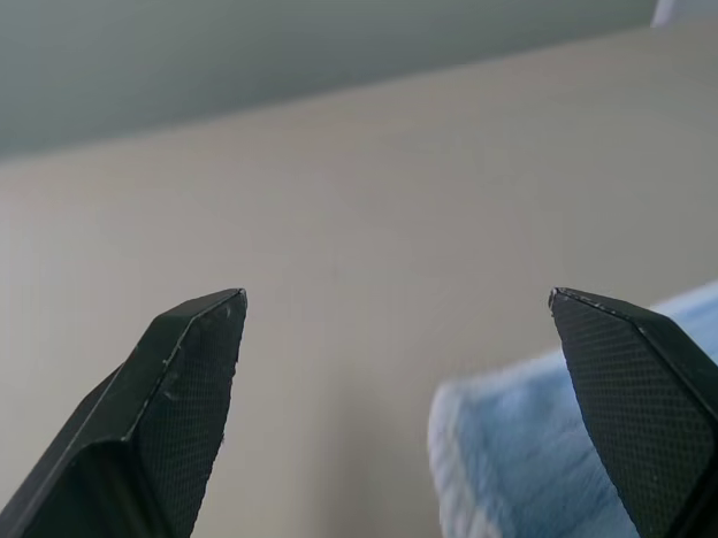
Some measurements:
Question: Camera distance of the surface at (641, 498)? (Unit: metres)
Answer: 0.070m

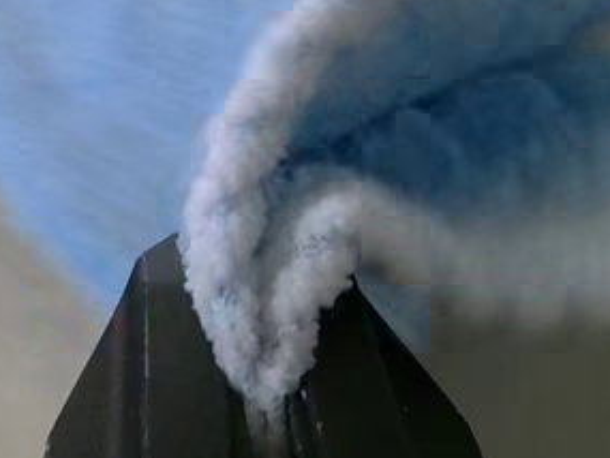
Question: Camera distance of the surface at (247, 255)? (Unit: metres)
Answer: 0.068m

